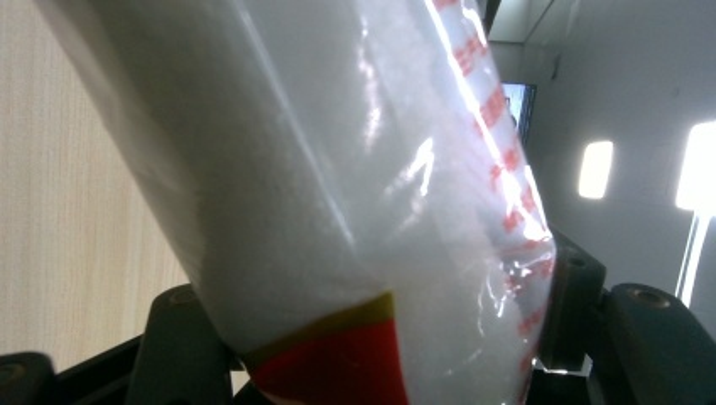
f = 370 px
Q1. how far away is the bag located at (338, 169) from the camera in this shot
No need to be exact.
A1. 5 centimetres.

Q2. How far does the spot at (220, 166) lie from the point of view of this shot? No need to be exact.
A2. 5 centimetres.

Q3. Which is further off, the spot at (39, 206) or the spot at (625, 319)?
A3. The spot at (39, 206).

